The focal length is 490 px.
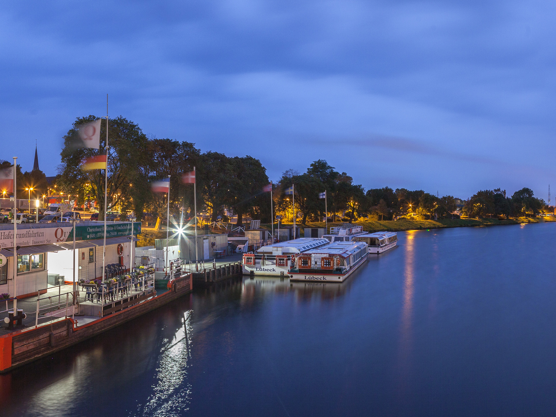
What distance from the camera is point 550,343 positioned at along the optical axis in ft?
76.8

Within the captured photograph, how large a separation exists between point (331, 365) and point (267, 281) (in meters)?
20.6

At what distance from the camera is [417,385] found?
17.8 metres

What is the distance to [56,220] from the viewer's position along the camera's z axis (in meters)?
54.3

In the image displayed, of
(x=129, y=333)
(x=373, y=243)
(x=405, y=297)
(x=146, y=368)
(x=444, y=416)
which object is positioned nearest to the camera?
(x=444, y=416)

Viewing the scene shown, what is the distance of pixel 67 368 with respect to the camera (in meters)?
17.6

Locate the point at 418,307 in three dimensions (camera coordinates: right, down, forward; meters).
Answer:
(8.93, 6.31, 31.60)

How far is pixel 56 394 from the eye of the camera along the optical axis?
15.4 m

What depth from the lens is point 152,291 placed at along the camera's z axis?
27098 millimetres

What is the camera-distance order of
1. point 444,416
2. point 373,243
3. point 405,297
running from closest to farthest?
point 444,416 < point 405,297 < point 373,243

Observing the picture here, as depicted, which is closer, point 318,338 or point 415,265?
point 318,338

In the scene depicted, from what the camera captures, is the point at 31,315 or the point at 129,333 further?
the point at 129,333

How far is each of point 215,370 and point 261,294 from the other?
53.7 feet

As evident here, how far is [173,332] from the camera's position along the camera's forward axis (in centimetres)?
2352

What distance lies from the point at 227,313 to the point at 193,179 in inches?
408

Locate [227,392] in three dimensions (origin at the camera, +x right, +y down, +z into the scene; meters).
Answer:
(-1.72, 6.22, 16.55)

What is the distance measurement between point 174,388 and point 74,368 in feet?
13.4

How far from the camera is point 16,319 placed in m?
17.1

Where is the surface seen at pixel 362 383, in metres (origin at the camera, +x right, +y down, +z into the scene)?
(3.01, 6.31, 17.75)

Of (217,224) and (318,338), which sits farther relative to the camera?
(217,224)

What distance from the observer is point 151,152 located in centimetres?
5196

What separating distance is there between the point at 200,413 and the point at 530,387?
37.9 ft

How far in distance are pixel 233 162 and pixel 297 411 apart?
58.5 m
